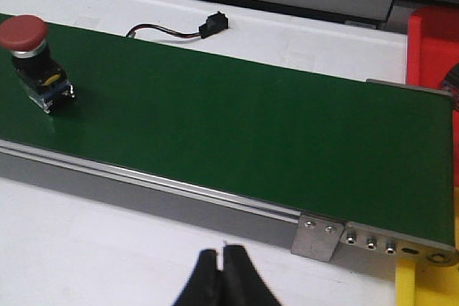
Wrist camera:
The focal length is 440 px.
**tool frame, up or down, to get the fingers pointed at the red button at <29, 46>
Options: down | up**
up

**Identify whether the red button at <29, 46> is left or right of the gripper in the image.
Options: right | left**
left

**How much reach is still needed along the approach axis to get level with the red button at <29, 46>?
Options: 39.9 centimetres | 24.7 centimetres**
24.7 centimetres

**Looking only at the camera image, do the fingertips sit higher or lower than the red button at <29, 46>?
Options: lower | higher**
lower

